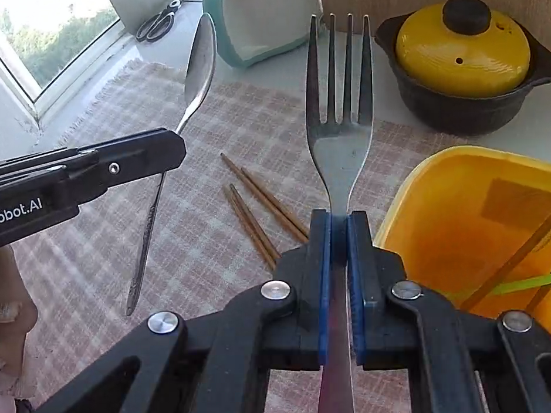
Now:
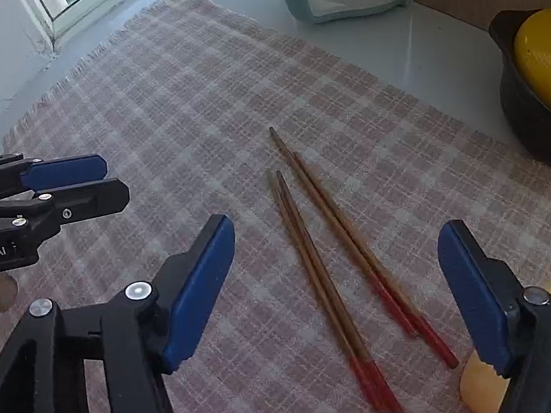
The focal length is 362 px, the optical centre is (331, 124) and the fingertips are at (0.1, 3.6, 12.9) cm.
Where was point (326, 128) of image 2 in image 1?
[264, 145]
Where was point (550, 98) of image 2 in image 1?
[429, 80]
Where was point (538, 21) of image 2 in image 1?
[413, 21]
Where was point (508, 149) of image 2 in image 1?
[413, 130]
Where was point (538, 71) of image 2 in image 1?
[416, 61]
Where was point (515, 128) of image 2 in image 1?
[416, 112]
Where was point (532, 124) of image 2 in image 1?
[424, 104]
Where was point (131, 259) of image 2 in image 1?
[128, 277]
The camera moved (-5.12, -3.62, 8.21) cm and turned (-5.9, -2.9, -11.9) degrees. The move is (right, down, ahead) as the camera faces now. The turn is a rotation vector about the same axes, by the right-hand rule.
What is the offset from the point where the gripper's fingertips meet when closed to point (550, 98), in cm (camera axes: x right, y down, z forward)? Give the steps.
In image 1: (429, 80)
Lens distortion: too large to triangulate
Estimated depth ≈ 24.4 cm
Right of the camera ≈ 17.0 cm
Down from the camera ≈ -2.0 cm
Offset = (right, down, depth) − fingertips = (17.0, -2.0, 24.4) − (0.1, 3.6, 12.9) = (16.9, -5.6, 11.5) cm
Would closing now pinch that exact spot? no
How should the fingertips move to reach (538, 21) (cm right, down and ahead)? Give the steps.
In image 1: (413, 21)
Lens distortion: too large to triangulate
Estimated depth ≈ 27.7 cm
Right of the camera ≈ 18.6 cm
Down from the camera ≈ -9.2 cm
Offset = (right, down, depth) − fingertips = (18.6, -9.2, 27.7) − (0.1, 3.6, 12.9) = (18.5, -12.8, 14.8) cm
Would closing now pinch that exact spot? no
